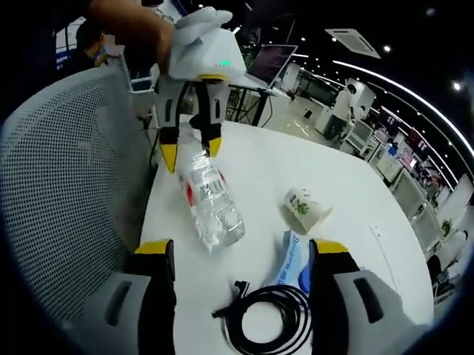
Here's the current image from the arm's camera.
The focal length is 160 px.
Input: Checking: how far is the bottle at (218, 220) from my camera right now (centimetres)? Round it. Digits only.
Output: 18
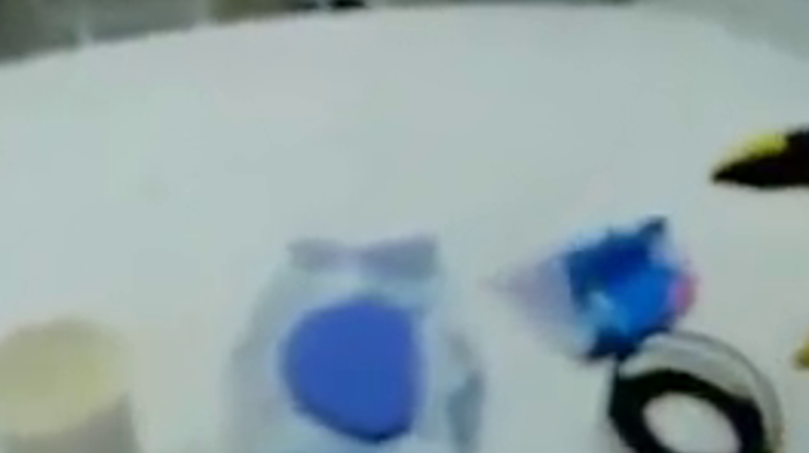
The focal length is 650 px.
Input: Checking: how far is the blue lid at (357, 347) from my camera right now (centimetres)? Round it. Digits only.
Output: 37
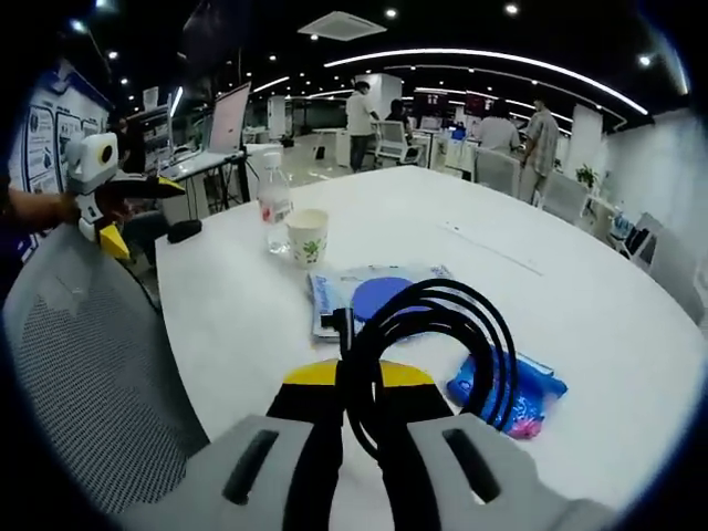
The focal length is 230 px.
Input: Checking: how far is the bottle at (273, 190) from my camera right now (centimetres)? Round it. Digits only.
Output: 35
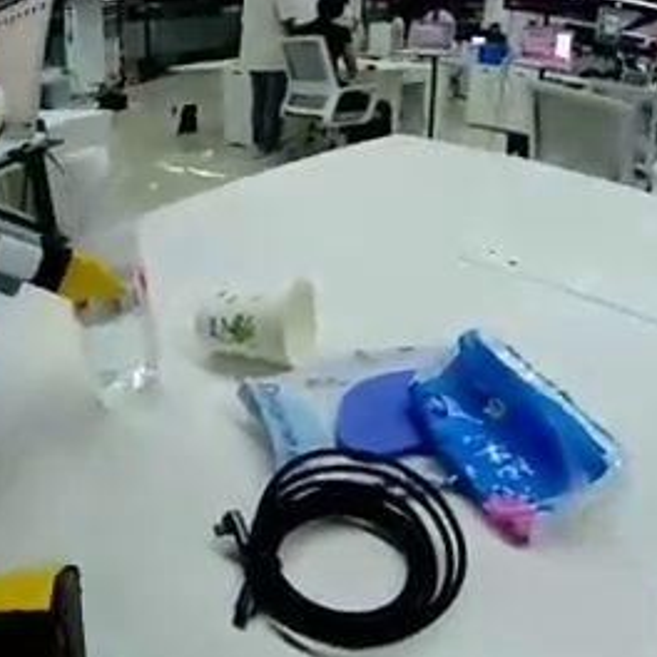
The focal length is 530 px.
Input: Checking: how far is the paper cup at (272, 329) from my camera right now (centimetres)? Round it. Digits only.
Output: 38
